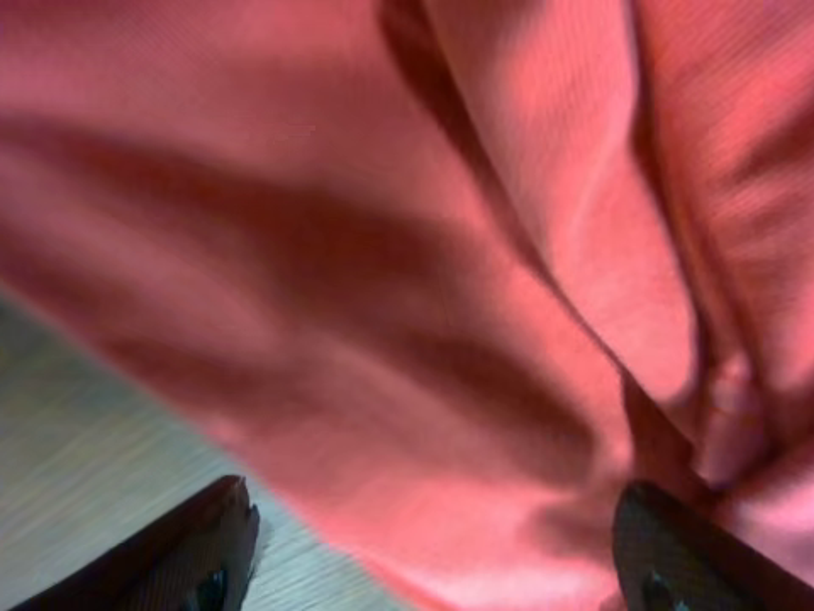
How much further along its pointing direction must the tool tip go to reach the level of the red fabric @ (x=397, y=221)?

about 20 mm

sideways + vertical offset from gripper axis to the red fabric

left 6 mm and up 45 mm

